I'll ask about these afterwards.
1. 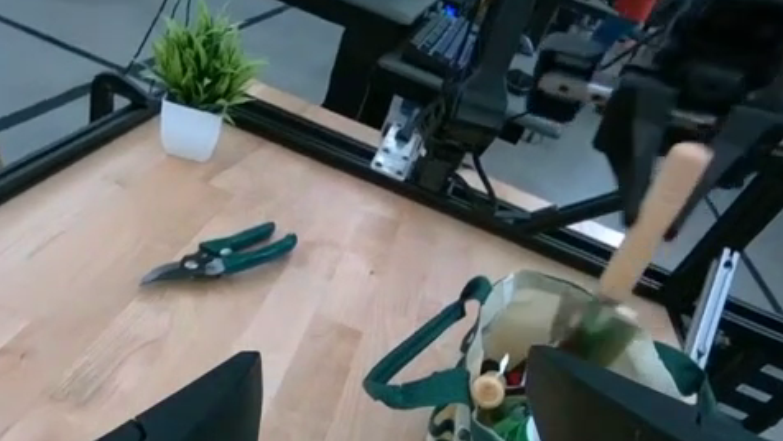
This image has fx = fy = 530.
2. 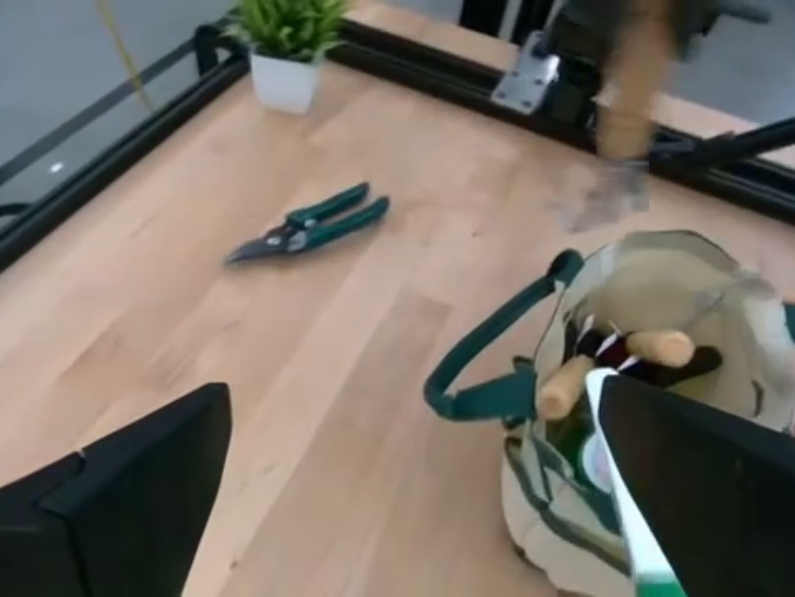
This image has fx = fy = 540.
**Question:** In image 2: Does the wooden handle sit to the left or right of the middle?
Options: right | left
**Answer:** right

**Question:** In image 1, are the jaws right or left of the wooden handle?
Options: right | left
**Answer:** left

